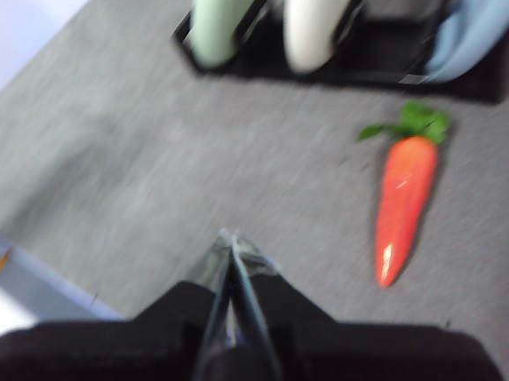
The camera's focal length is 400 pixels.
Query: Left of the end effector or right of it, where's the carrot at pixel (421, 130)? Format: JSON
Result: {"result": "right"}
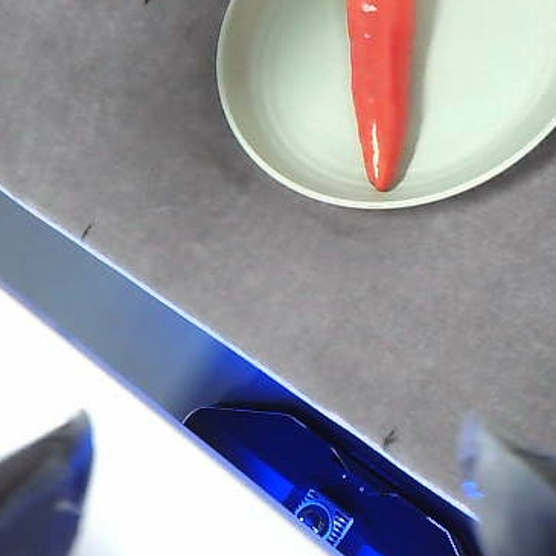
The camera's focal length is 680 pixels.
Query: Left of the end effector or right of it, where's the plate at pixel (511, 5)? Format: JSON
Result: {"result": "right"}
